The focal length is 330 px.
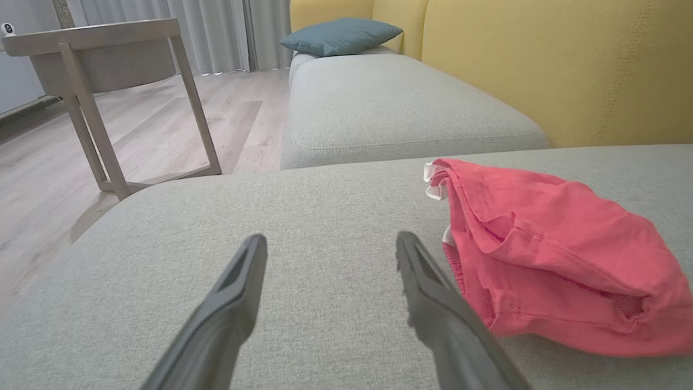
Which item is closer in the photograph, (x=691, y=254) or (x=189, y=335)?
(x=189, y=335)

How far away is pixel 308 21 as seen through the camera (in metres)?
2.63

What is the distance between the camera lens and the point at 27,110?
2.35 metres

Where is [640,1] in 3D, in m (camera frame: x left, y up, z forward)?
(-0.486, 0.322, 0.559)

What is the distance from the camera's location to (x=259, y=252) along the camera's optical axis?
0.312ft

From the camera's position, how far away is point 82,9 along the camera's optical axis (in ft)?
10.05

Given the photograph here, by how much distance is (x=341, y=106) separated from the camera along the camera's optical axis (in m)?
0.79

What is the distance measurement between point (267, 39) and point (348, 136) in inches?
128.44

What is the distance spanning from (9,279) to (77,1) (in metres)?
3.45

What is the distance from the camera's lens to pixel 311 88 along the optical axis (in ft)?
3.29

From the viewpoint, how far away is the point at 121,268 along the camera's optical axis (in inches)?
11.76

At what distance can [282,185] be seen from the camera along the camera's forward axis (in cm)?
43.4

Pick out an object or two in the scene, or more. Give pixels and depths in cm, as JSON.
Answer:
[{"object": "blue pillow", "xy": [340, 34], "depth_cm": 164.5}, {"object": "wooden side table", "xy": [94, 46], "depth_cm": 75.7}]

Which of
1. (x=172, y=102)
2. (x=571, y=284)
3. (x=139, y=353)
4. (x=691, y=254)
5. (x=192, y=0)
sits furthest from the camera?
(x=192, y=0)

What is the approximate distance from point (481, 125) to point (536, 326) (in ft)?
1.91

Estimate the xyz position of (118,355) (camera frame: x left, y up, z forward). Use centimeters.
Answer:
(16.2, -11.5, 21.6)

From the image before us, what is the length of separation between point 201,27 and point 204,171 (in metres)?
2.76

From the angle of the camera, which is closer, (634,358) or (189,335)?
(189,335)
